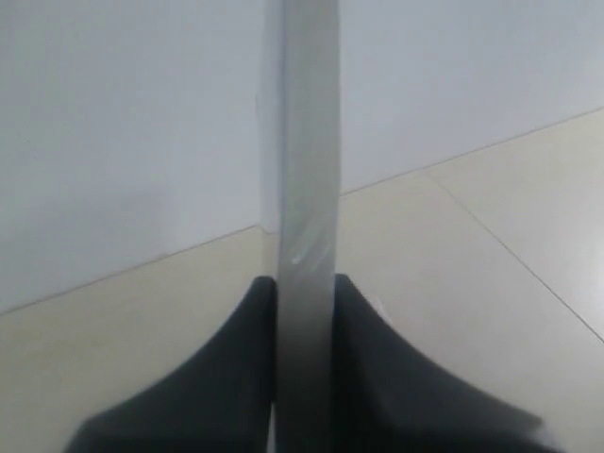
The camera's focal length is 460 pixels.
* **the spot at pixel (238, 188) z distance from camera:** 28.8 inches.
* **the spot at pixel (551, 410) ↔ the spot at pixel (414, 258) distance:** 11.7 inches.
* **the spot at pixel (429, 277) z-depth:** 31.6 inches.
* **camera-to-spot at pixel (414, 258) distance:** 32.6 inches.
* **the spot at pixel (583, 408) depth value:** 26.6 inches.
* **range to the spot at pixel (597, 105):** 49.9 inches.
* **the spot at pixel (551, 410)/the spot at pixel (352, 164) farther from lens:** The spot at pixel (352, 164).
